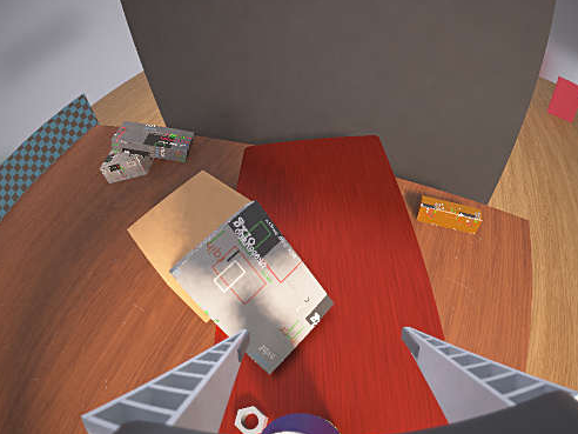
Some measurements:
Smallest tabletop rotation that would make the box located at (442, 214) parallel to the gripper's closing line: 20°
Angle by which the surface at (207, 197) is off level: 0°
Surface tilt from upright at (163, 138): 64°
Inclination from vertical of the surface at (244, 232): 40°
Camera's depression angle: 48°
